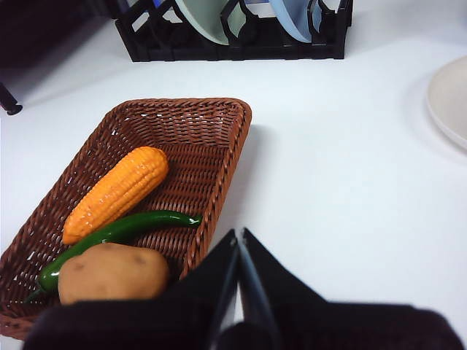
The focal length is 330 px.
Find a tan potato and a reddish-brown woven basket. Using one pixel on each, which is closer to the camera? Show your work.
Tan potato: at (112, 273), depth: about 26.8 cm
Reddish-brown woven basket: at (198, 139), depth: about 43.6 cm
Comparison: 26.8 < 43.6
Closer to the camera: tan potato
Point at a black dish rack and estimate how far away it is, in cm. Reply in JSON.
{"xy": [248, 50], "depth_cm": 57.5}
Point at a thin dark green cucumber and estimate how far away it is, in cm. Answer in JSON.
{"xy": [125, 228], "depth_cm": 33.7}
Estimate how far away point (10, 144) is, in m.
0.552
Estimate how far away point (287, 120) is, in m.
0.457
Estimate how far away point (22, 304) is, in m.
0.310
